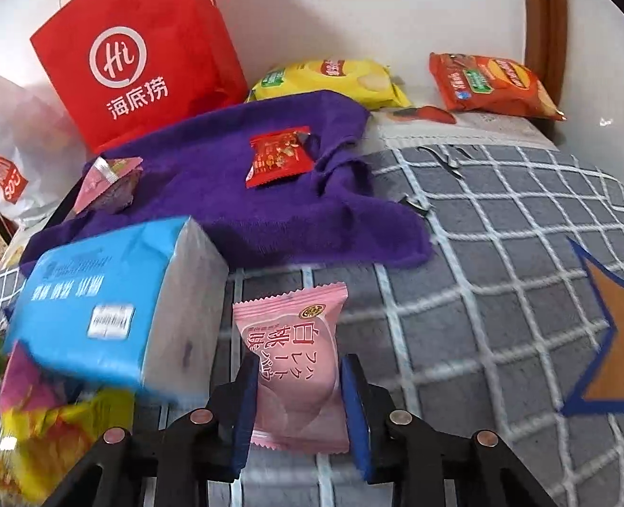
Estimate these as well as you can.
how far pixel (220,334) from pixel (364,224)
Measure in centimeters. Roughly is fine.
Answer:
10
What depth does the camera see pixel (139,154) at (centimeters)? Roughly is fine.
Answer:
32
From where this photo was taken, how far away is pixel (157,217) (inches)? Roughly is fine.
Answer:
9
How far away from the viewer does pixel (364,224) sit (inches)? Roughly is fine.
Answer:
6
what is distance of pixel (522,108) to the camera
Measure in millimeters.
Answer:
283
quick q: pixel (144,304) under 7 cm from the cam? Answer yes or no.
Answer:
no
